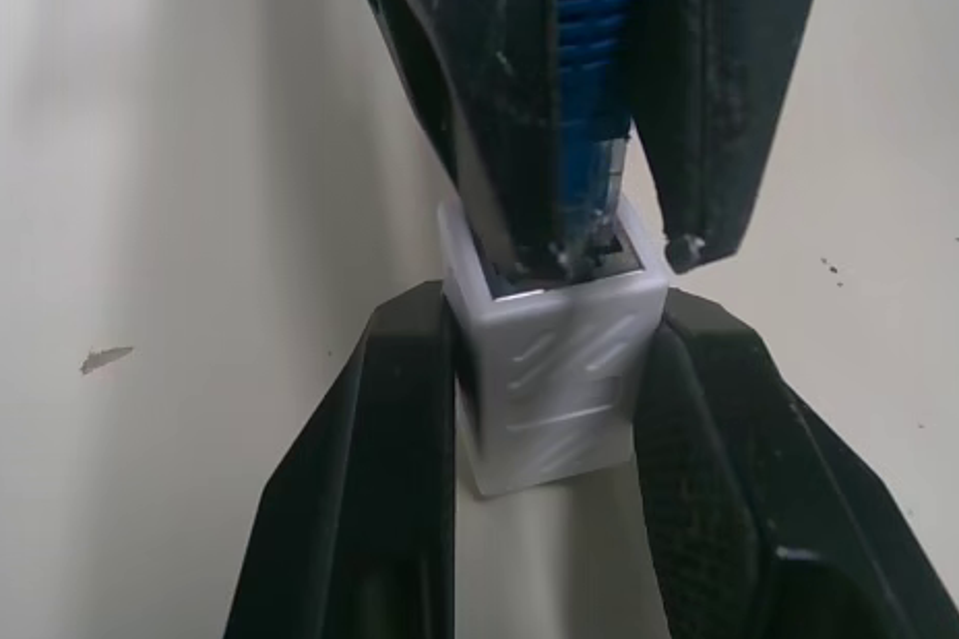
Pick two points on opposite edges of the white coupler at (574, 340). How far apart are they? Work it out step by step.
True size: about 1.9 cm
Endpoints: (463, 348), (649, 336)
Size in the image = sqrt((649 - 463)^2 + (348 - 336)^2) = 186 px
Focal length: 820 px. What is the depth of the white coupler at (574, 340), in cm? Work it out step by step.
Distance from the camera = focal length * true size / size in the image = 820 * 1.9 / 186 = 8.4 cm
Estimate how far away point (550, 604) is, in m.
0.093
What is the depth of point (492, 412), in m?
0.087
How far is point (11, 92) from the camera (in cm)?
13.3
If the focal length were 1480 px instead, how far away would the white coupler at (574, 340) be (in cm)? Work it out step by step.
Distance from the camera = focal length * true size / size in the image = 1480 * 1.9 / 186 = 15.1 cm
